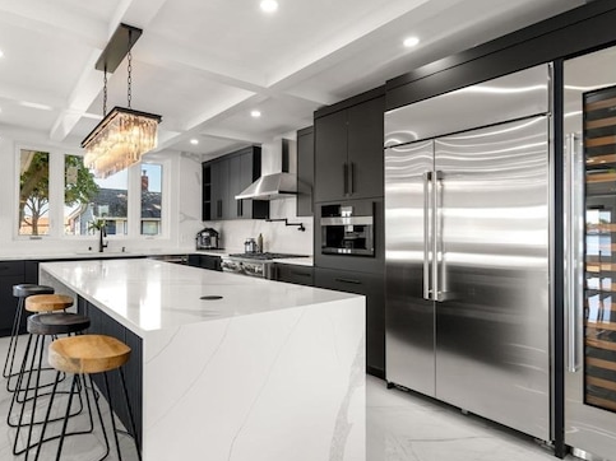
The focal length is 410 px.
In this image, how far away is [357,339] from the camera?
188 cm

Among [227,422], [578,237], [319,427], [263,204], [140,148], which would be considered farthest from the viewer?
[263,204]

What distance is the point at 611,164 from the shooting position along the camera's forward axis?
84.8 inches

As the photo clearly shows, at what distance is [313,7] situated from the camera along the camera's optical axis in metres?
2.48

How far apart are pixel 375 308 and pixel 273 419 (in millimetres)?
1932

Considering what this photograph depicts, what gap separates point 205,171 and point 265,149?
152cm

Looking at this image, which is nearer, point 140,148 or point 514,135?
point 514,135

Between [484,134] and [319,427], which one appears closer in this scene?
[319,427]

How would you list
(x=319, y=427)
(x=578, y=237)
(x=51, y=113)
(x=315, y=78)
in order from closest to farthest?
(x=319, y=427)
(x=578, y=237)
(x=315, y=78)
(x=51, y=113)

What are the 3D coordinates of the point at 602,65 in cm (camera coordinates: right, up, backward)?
(145, 82, -212)

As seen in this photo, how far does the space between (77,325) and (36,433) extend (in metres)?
0.91

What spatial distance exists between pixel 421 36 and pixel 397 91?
1.37 feet

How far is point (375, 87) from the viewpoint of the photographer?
371 centimetres

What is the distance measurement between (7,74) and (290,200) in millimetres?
3162

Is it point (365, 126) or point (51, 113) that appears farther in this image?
point (51, 113)

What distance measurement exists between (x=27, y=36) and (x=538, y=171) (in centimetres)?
336

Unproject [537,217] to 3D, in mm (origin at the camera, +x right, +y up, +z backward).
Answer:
(1249, 73, -2324)

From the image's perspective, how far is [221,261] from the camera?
5405 millimetres

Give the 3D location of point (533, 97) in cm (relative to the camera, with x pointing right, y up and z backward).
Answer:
(124, 74, -234)

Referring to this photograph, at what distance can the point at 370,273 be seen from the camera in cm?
344

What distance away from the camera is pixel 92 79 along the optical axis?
3327 mm

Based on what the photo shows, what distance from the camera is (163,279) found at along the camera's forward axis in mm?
2531

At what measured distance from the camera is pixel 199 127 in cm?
469
